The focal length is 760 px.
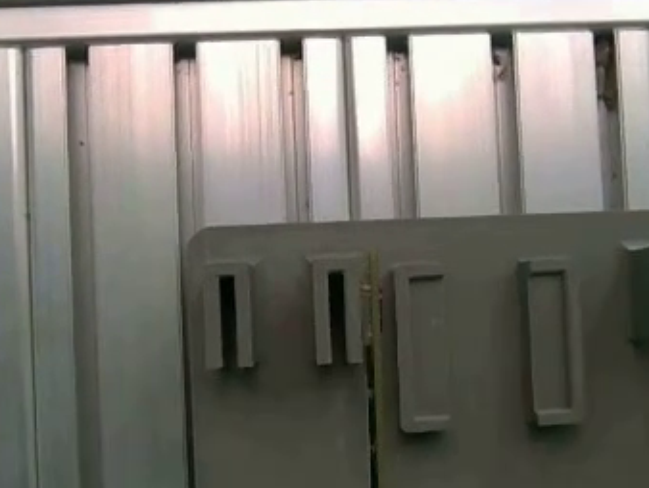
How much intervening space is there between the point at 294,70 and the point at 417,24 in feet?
0.162

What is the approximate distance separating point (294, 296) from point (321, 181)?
0.147ft

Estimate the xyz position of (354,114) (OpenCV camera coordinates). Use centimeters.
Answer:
(1.1, -4.8, 28.8)

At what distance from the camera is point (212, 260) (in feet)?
0.893

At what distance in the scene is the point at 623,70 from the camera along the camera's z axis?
29.1cm

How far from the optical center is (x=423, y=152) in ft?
0.939

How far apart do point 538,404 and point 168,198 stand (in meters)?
0.152

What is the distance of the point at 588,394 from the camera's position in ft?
0.890

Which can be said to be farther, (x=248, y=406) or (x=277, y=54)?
(x=277, y=54)

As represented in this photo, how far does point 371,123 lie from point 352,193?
27mm

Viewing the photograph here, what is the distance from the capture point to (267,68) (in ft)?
0.946

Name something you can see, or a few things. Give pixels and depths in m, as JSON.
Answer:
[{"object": "grey plastic holder plate", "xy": [492, 487], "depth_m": 0.268}]

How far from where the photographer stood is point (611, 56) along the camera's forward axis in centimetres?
29.5

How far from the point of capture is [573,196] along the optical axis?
0.936ft

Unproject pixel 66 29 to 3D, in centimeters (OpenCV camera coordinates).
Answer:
(-9.6, -7.9, 28.7)

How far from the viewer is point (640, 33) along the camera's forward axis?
292 mm
